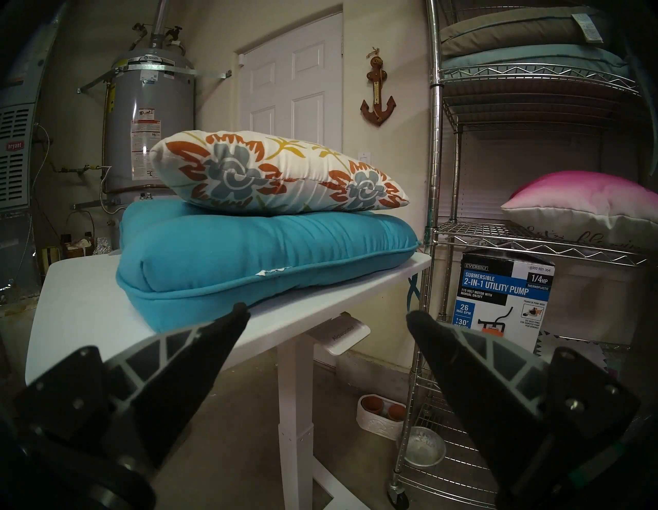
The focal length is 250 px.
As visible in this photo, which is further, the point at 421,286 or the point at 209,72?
the point at 209,72

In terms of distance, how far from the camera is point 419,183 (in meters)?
1.060

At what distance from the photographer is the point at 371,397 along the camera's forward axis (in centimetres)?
122.1

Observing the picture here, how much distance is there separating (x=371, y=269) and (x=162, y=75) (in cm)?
199.2

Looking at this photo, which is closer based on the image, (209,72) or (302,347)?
(302,347)

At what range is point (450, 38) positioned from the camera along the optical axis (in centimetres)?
52.8

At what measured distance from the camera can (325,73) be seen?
122.4cm

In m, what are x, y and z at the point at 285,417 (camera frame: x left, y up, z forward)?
(0.075, -0.291, 0.418)

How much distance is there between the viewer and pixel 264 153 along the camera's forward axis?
0.848 ft

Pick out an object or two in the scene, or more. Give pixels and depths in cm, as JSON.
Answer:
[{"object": "cushion", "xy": [277, 173], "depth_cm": 26.6}, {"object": "shelf", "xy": [432, 178], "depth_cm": 53.7}]

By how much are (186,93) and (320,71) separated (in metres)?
1.076

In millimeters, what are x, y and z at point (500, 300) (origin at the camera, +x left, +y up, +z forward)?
(-400, -109, 546)

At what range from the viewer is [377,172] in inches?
13.97

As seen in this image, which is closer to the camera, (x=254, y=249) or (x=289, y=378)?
(x=254, y=249)

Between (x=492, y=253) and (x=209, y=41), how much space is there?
7.938ft

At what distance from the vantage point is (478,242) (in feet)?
1.755

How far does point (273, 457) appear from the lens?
96.7 centimetres

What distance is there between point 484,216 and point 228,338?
1.165m
